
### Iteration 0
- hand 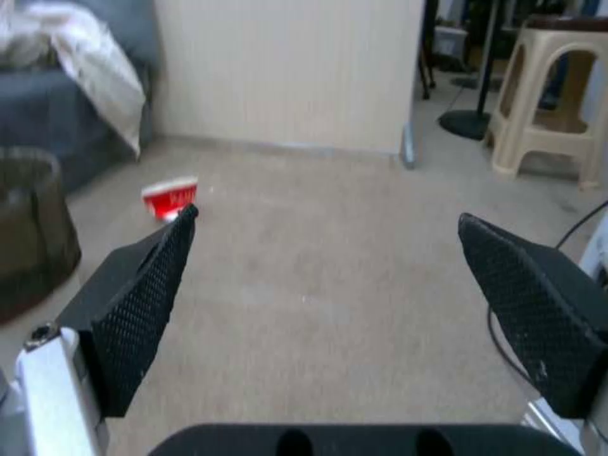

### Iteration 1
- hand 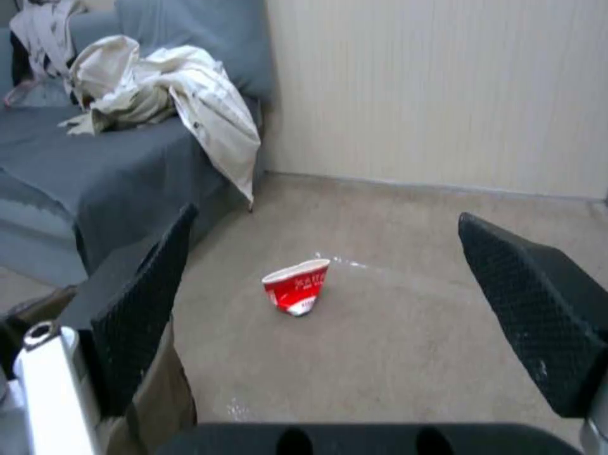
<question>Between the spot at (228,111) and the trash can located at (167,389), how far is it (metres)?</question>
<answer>Roughly 0.75 meters</answer>
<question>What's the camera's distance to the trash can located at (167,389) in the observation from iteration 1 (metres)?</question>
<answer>Roughly 0.34 meters</answer>
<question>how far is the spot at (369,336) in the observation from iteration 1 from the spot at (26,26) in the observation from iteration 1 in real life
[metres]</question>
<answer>Roughly 1.81 meters</answer>
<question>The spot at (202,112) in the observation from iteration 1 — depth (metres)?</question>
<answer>Roughly 0.91 meters</answer>
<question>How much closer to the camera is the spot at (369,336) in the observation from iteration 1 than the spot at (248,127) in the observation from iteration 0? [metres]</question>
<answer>0.77 meters</answer>
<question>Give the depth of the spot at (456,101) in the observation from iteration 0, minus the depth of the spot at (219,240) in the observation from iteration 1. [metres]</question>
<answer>1.16 meters</answer>
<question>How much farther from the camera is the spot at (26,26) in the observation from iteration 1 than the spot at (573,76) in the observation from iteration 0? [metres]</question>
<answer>0.26 meters</answer>
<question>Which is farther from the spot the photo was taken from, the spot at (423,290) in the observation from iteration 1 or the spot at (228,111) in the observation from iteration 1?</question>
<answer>The spot at (228,111) in the observation from iteration 1</answer>
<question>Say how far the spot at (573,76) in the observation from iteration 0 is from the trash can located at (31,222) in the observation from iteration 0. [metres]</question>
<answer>Roughly 1.64 meters</answer>
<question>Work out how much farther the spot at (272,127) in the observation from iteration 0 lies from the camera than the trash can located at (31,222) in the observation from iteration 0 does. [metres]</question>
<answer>Roughly 0.94 meters</answer>
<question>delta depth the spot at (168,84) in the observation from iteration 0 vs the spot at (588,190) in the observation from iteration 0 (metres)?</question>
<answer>Roughly 0.26 meters</answer>
